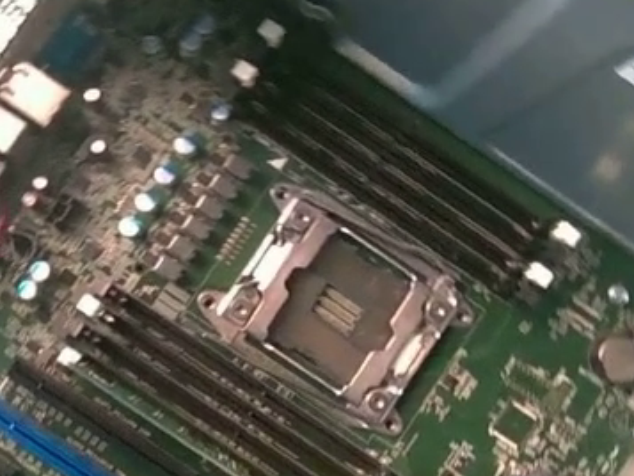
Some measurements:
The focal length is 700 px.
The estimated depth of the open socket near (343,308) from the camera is 12.0 inches.
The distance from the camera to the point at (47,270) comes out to 11.0 inches.
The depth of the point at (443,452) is 12.1 inches.
